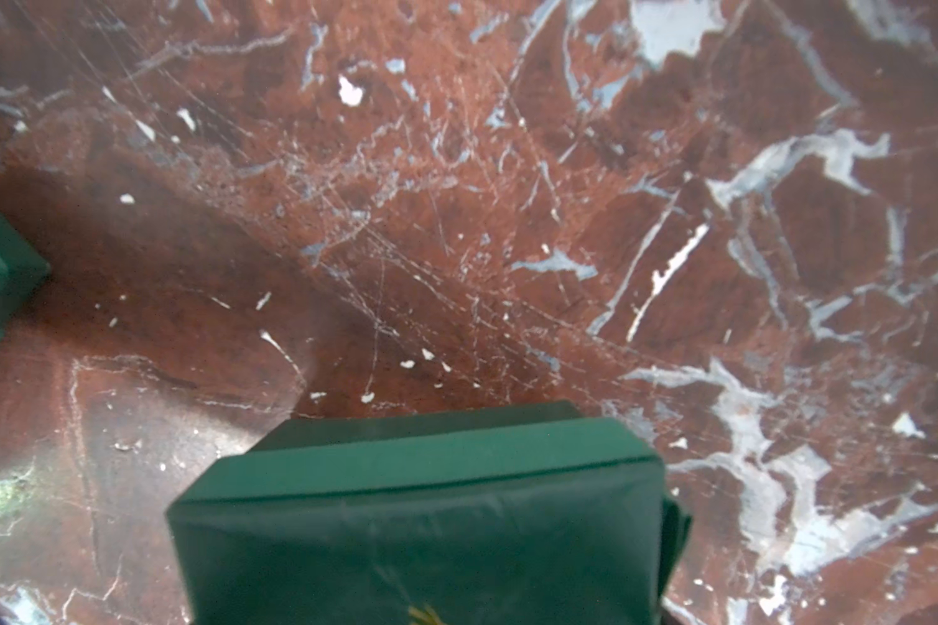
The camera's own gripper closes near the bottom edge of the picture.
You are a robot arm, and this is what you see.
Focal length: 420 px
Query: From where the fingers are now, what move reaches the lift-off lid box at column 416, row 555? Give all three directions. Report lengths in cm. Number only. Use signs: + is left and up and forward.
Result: +0.3, +3.1, -1.3
